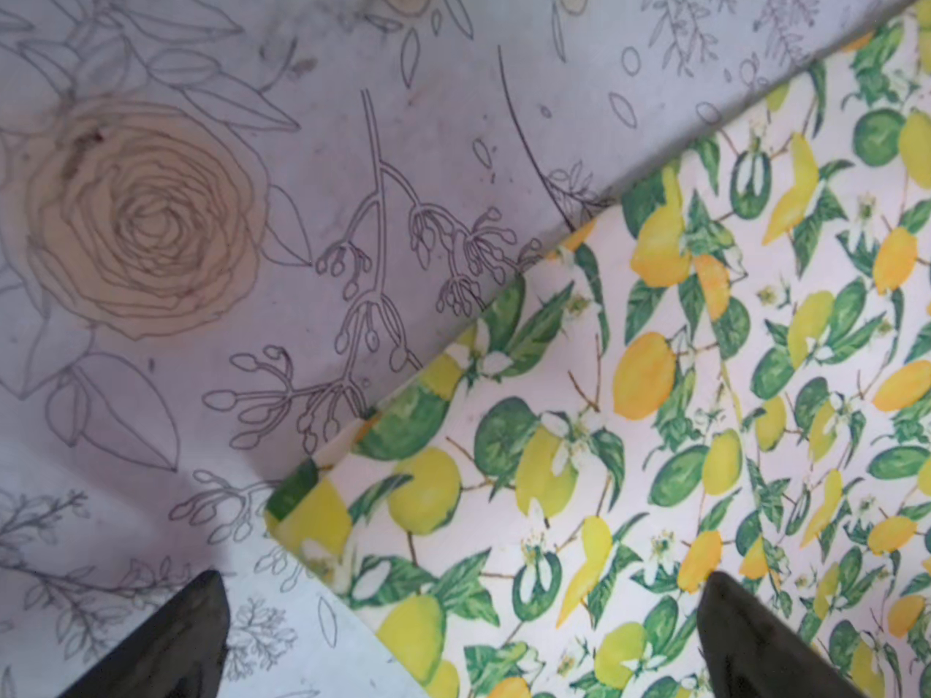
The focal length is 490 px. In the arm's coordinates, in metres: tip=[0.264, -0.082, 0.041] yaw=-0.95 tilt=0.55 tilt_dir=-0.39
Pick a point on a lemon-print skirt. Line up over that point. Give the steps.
Lemon-print skirt: pixel (775, 385)
Spot straight below the gripper: (421, 516)
Offset right in the picture: about 0.135 m
Offset up in the picture: about 0.009 m
Picture right, in the arm's axes = (cos(yaw), sin(yaw)) = (cos(-0.95), sin(-0.95)) = (0.582, -0.813)
Picture up, in the arm's axes = (-sin(yaw), cos(yaw)) = (0.813, 0.582)
Move = offset right * picture right + offset up * picture up = 0.135 * (0.582, -0.813) + 0.009 * (0.813, 0.582) = (0.086, -0.105) m
New position = tip + move = (0.264, -0.082) + (0.086, -0.105) = (0.350, -0.187) m
Distance to move = sqrt(0.086^2 + (-0.105)^2) = 0.136 m
Lined up before moving (within 0.02 m)? 0.136 >= 0.02, so no
